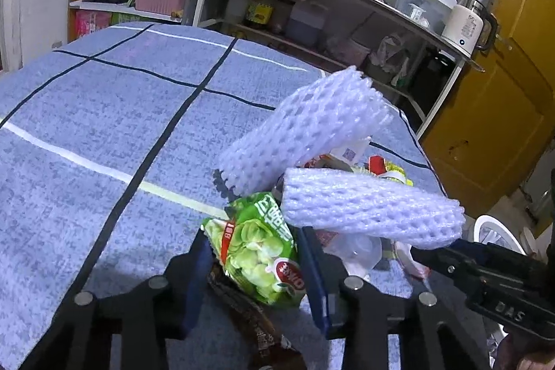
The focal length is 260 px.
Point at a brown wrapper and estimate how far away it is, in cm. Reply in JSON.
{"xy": [275, 359], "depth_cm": 9.5}
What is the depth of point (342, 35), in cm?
109.1
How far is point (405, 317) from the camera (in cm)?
6.1
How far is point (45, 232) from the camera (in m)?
0.111
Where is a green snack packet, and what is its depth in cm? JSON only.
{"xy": [254, 246], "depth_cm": 11.2}
